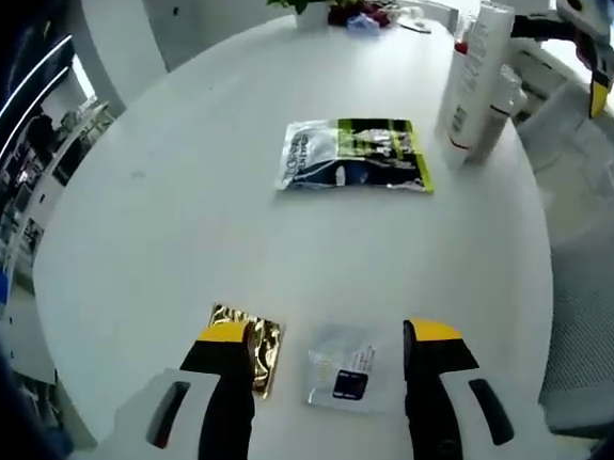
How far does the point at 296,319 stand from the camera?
162 mm

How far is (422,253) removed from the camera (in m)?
0.170

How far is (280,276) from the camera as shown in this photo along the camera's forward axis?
0.181 m

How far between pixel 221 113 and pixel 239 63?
0.303 metres

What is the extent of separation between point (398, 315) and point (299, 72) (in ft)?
1.466

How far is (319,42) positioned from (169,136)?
0.500 m

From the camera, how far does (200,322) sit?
170mm

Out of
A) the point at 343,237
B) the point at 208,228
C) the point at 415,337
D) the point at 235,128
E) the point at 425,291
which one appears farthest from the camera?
the point at 235,128

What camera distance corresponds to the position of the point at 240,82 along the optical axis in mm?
390

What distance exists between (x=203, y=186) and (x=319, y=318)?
19.7 centimetres

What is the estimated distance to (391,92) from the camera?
295 mm

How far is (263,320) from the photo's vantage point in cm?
16.5

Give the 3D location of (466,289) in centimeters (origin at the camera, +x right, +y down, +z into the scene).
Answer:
(13.0, 5.0, 14.8)

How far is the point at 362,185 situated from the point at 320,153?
2.42 inches

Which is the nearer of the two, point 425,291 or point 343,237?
point 425,291

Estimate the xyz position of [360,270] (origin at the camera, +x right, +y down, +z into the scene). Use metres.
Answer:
(0.042, 0.032, 0.173)

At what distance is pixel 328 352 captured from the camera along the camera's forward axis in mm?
147

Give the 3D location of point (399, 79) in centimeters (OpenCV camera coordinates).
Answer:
(16.4, -27.4, 31.8)

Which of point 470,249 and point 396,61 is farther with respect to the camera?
point 396,61

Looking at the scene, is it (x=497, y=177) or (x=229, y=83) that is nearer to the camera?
(x=497, y=177)

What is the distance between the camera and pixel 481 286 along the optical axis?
14.6 cm

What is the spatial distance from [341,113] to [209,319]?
0.939 ft

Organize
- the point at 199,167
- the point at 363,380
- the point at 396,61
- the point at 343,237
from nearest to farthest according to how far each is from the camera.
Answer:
1. the point at 363,380
2. the point at 343,237
3. the point at 199,167
4. the point at 396,61
